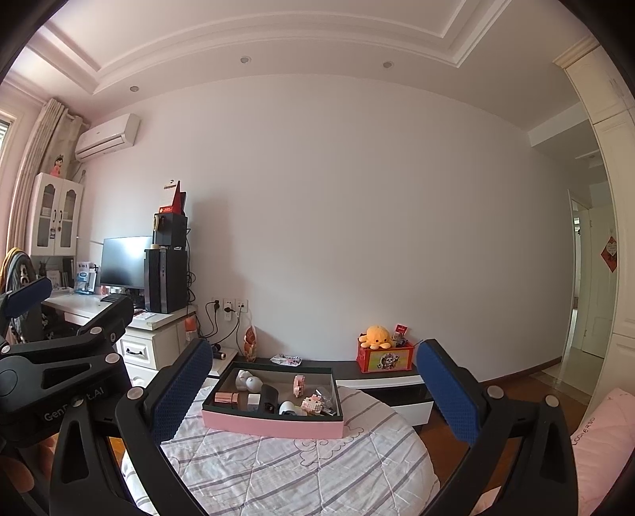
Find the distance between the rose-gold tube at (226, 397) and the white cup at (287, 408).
The white cup at (287, 408) lies at a distance from the rose-gold tube at (226, 397) of about 14.0 cm.
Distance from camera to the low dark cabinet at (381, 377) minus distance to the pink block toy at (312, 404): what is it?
Compared with the pink block toy at (312, 404), the low dark cabinet at (381, 377) is farther from the lens by 83.5 cm.
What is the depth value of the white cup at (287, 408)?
The photo places the white cup at (287, 408) at a depth of 43.3 cm.
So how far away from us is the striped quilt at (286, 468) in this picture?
Along the camera's viewing axis, the striped quilt at (286, 468) is 31.2 cm out.
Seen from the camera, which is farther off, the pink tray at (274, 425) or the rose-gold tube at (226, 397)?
For the pink tray at (274, 425) versus the rose-gold tube at (226, 397), the deeper object is the rose-gold tube.
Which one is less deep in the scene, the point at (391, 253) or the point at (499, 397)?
Of the point at (499, 397) and the point at (391, 253), the one nearer the lens is the point at (499, 397).
